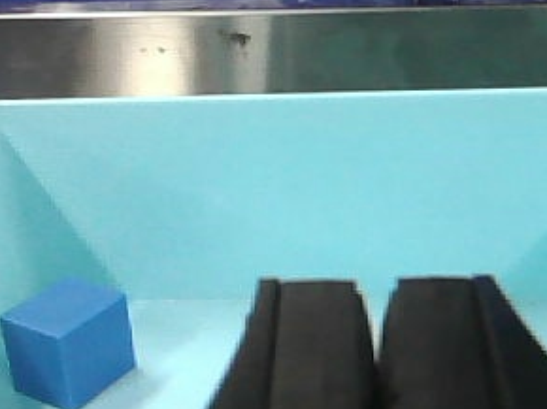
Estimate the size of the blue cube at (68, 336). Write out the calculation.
Real size ≈ 5.0 cm
Edge pixels: (56, 282), (84, 405)
Size in the image = sqrt((84 - 56)^2 + (405 - 282)^2) = 126 px
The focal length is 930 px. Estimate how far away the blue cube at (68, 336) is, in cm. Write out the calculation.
Distance from the camera = focal length * real size / size in the image = 930 * 5.0 / 126 = 36.9 cm
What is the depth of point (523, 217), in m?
0.41
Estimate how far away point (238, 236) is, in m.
0.42
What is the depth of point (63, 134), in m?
0.42
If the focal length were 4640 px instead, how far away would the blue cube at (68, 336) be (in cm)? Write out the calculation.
Distance from the camera = focal length * real size / size in the image = 4640 * 5.0 / 126 = 184.1 cm
